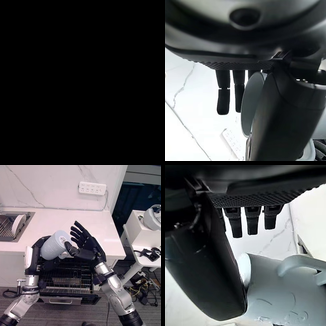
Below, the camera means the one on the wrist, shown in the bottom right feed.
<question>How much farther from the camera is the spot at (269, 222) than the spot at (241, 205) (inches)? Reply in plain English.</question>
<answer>In this image, the spot at (269, 222) is behind the spot at (241, 205) by roughly 3 inches.</answer>
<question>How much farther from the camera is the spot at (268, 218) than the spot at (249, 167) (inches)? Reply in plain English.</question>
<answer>In this image, the spot at (268, 218) is behind the spot at (249, 167) by roughly 5 inches.</answer>
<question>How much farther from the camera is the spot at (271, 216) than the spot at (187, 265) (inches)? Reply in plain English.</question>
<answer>In this image, the spot at (271, 216) is behind the spot at (187, 265) by roughly 4 inches.</answer>
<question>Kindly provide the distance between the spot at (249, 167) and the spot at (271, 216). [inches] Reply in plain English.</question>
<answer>The segment joining the spot at (249, 167) and the spot at (271, 216) has a length of 5 inches.</answer>
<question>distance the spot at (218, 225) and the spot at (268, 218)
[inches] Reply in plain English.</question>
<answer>The 3D distance between the spot at (218, 225) and the spot at (268, 218) comes to 4 inches.</answer>
